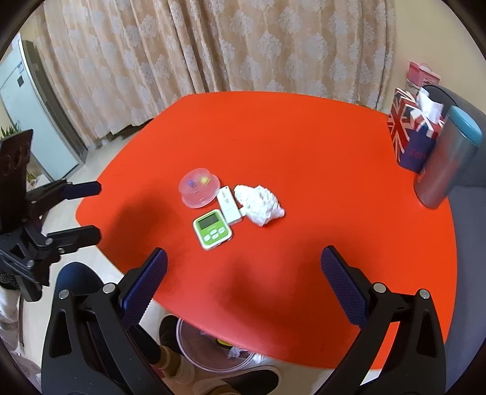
- Does the green gadget at column 211, row 228 measure under 0.02 metres across?
[a] Yes [b] No
- [b]
- If the green gadget at column 211, row 228 marks the destination, how far should the white tissue at column 260, row 204 travel left/right, up/down and forward/back as the camera sees it?
[a] left: 0.059 metres / up: 0.030 metres / forward: 0.019 metres [b] left: 0.059 metres / down: 0.030 metres / forward: 0.019 metres [c] right: 0.059 metres / up: 0.030 metres / forward: 0.019 metres [d] right: 0.059 metres / down: 0.030 metres / forward: 0.019 metres
- [b]
